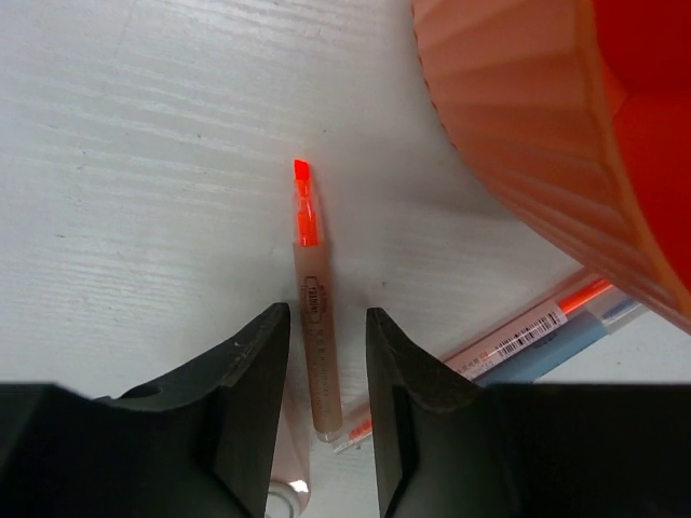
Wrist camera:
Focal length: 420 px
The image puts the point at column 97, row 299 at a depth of 5.8 inches.
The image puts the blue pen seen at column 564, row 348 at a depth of 6.2 inches.
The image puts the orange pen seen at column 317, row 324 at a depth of 5.9 inches.
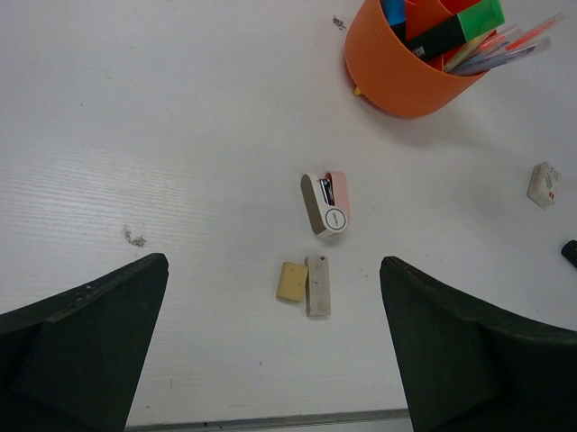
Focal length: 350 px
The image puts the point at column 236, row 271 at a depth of 12.1 inches.
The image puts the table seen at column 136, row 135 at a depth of 12.4 inches.
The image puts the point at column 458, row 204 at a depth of 16.1 inches.
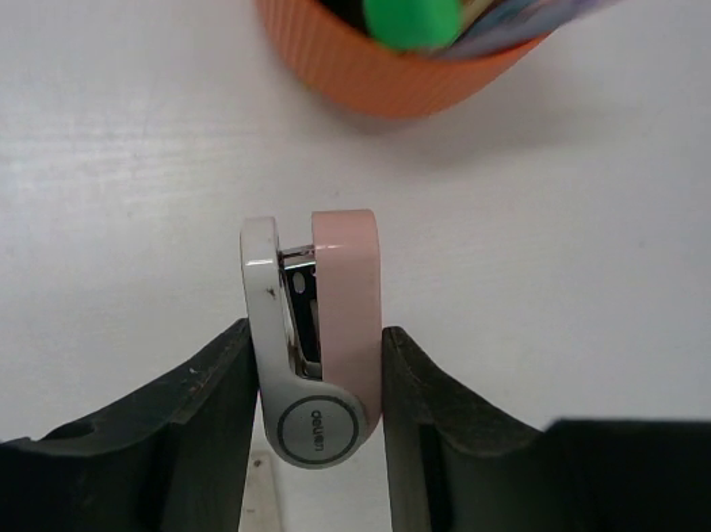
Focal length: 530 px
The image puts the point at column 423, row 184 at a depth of 11.9 inches.
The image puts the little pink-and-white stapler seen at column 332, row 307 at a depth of 5.0 inches.
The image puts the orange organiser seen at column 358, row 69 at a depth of 8.6 inches.
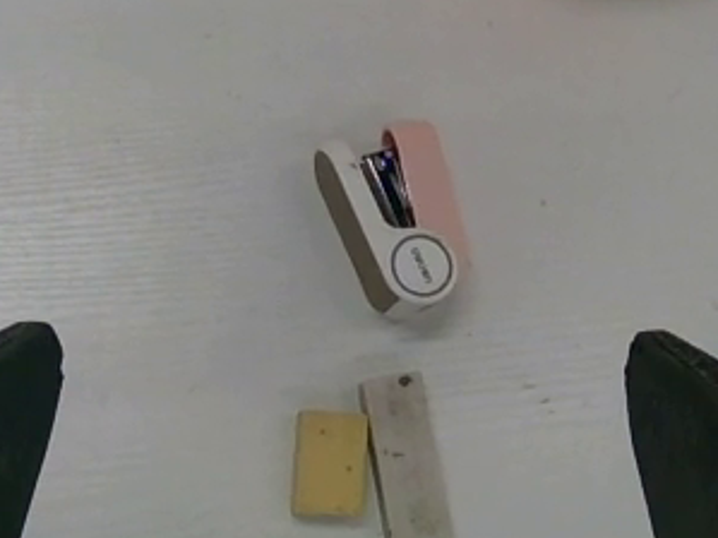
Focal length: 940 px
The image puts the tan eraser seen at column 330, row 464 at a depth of 11.6 inches.
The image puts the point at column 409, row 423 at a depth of 12.0 inches.
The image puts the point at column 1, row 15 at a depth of 12.7 inches.
